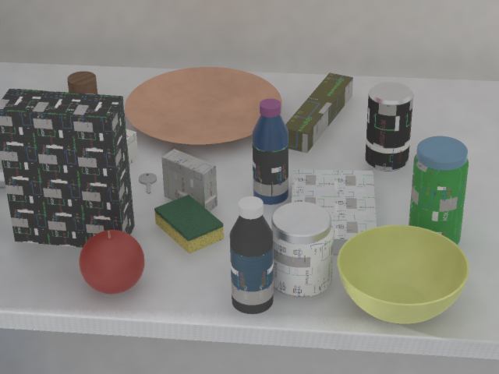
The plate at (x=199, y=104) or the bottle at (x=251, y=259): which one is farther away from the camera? plate
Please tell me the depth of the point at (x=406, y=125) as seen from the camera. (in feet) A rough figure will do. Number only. 5
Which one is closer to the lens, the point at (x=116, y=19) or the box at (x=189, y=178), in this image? box at (x=189, y=178)
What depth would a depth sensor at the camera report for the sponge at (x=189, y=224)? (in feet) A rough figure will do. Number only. 5
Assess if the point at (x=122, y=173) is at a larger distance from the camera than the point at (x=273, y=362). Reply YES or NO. NO
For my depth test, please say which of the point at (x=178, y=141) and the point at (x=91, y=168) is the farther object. point at (x=178, y=141)
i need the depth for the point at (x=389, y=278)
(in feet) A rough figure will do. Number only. 5
